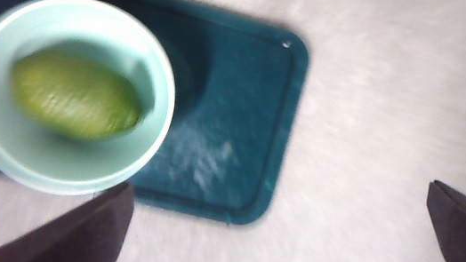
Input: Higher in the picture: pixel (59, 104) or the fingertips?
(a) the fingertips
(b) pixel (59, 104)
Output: b
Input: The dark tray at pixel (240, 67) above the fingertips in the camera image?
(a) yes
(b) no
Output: a
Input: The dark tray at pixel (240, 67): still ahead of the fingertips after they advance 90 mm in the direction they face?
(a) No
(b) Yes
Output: b
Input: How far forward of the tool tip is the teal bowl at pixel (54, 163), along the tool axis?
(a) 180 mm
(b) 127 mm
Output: b
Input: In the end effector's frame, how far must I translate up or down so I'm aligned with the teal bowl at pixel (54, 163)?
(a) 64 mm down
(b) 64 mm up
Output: a
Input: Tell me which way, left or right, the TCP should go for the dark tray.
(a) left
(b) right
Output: a
